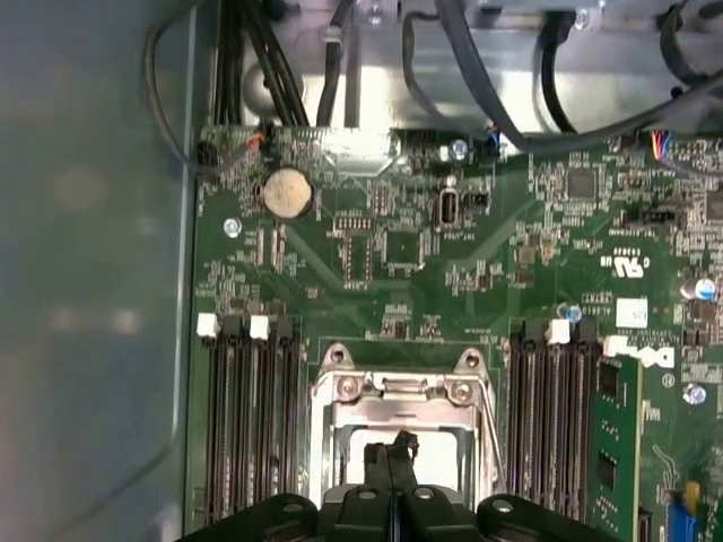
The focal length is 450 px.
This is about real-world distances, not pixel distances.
The straight-line distance between the point at (x=235, y=289) and the point at (x=493, y=280) is 0.109 m.
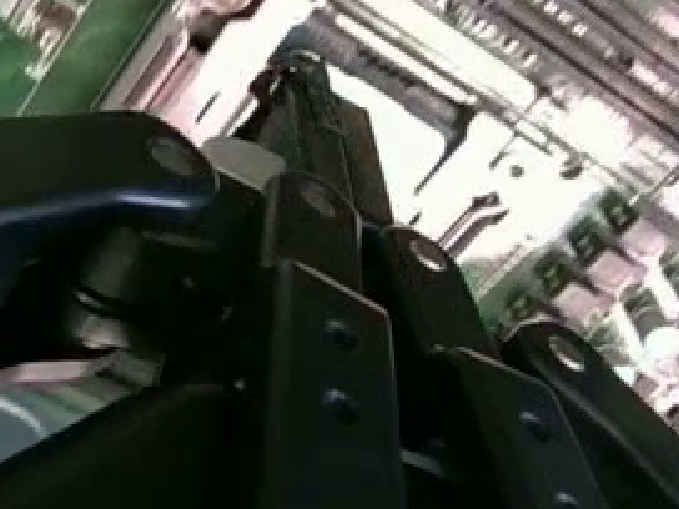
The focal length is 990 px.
The straight-line distance between the point at (x=395, y=38) and the point at (x=483, y=106) is 0.023 m.
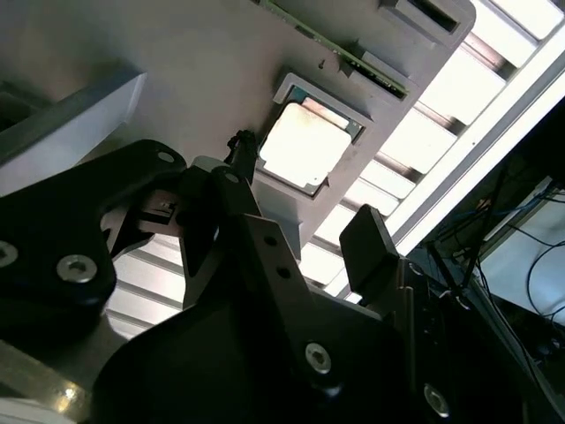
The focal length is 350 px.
The straight-line distance between the point at (x=511, y=111) and the point at (x=500, y=109) is 0.007 m.
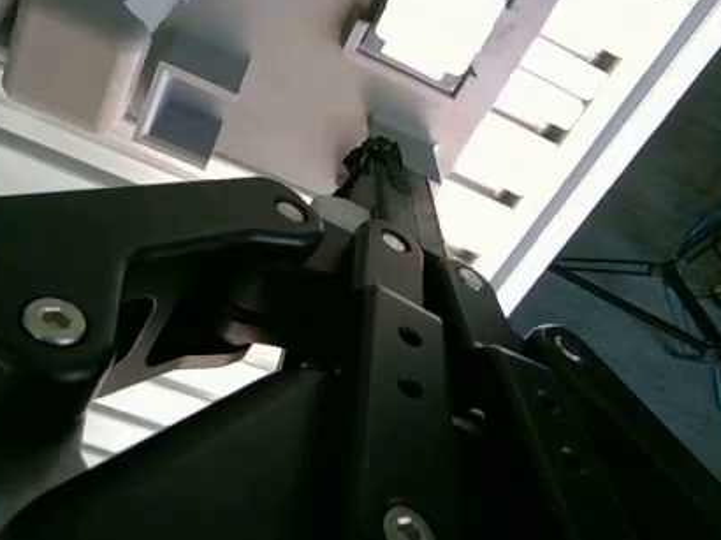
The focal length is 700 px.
The straight-line distance between the point at (x=252, y=294) and the point at (x=225, y=509) is 0.047 m.
